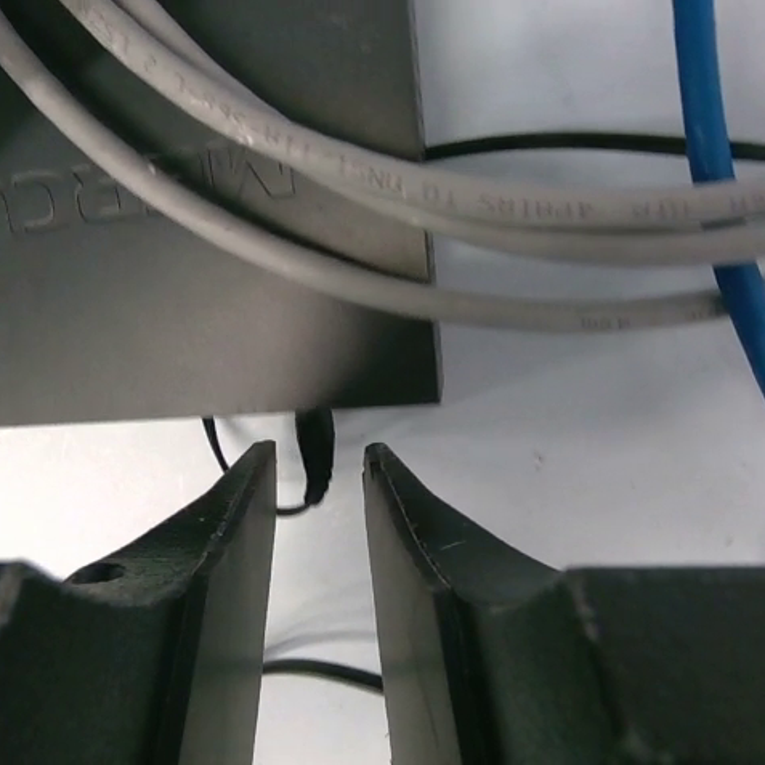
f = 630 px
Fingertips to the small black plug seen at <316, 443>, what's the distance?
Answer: 0.3 inches
